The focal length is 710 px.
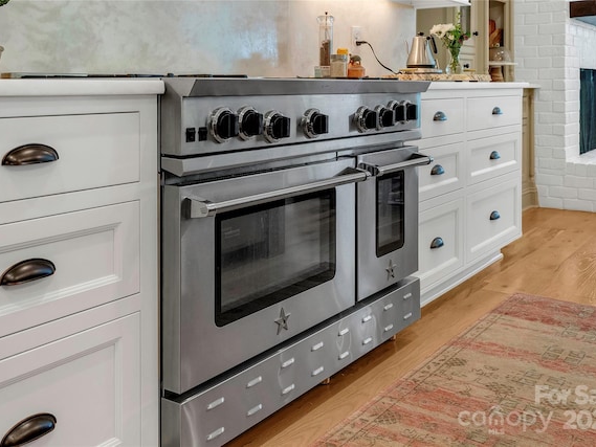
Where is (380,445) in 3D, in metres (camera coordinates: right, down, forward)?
(0.21, 0.57, 1.82)

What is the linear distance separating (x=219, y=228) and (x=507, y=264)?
96.2 inches

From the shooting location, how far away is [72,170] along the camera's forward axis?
1.37 meters

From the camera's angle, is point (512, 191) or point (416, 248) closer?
point (416, 248)

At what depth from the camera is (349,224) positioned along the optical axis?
2.15 metres

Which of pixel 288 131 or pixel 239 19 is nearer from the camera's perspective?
pixel 288 131

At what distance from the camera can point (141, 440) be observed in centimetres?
159

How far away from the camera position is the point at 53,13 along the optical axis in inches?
79.2

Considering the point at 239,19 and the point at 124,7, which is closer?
the point at 124,7

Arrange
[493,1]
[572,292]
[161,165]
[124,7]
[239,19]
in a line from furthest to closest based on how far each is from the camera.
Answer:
[493,1]
[572,292]
[239,19]
[124,7]
[161,165]

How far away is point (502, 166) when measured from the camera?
3.56m

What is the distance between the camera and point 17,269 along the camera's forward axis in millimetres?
1289

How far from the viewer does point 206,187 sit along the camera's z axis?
160cm

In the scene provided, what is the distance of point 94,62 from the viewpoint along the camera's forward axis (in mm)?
2132

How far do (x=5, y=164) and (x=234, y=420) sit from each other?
2.77 ft

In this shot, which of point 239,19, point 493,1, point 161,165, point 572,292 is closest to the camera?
point 161,165

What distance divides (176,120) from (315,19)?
1.72m

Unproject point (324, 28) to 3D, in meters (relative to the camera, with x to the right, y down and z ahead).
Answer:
(0.11, -0.82, 3.00)

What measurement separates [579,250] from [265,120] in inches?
113

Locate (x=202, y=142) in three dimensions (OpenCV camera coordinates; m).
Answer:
(-0.21, -0.18, 1.58)

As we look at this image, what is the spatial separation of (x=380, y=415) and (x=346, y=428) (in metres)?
0.13

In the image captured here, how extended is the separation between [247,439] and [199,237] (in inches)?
23.5

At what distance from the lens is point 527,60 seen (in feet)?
18.0
